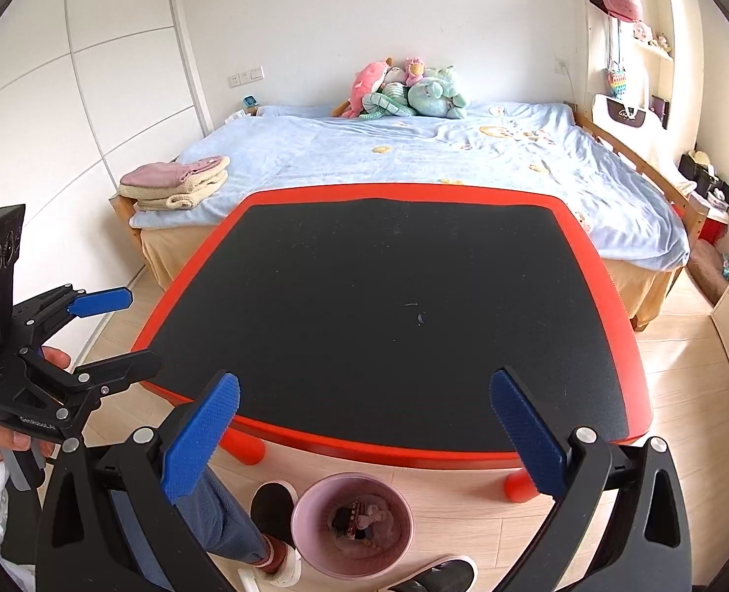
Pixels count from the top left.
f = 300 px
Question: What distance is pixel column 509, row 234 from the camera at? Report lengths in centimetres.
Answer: 45.5 centimetres.

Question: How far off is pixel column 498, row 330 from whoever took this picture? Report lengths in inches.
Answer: 13.1 inches.

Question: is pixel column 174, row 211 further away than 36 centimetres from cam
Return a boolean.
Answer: True

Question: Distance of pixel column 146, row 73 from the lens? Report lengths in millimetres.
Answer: 1028 millimetres.

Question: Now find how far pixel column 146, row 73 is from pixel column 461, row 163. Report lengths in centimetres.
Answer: 178.5 centimetres.

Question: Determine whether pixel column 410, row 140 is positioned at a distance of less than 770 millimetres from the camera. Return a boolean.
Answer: False

